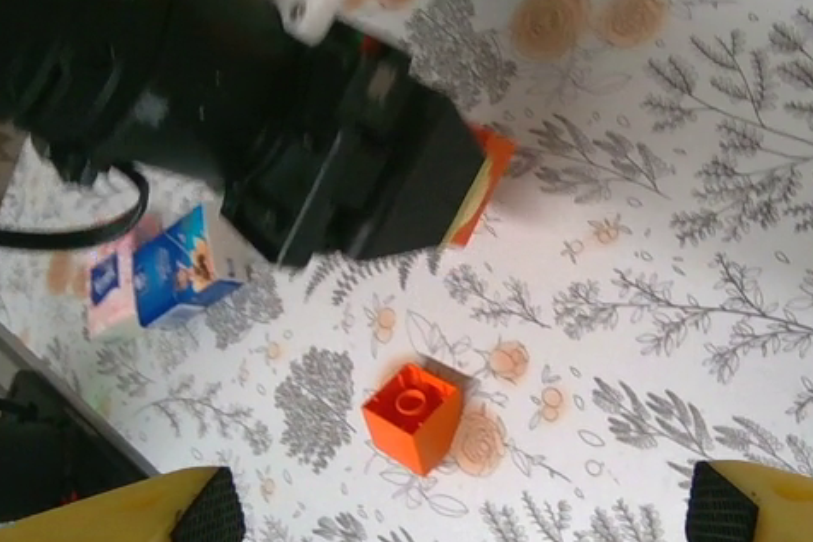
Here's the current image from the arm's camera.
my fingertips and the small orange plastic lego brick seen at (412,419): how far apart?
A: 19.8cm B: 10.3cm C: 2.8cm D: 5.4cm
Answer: A: 19.8cm
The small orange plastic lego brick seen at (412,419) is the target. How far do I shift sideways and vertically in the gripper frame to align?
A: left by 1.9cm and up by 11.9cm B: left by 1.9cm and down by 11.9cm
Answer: B: left by 1.9cm and down by 11.9cm
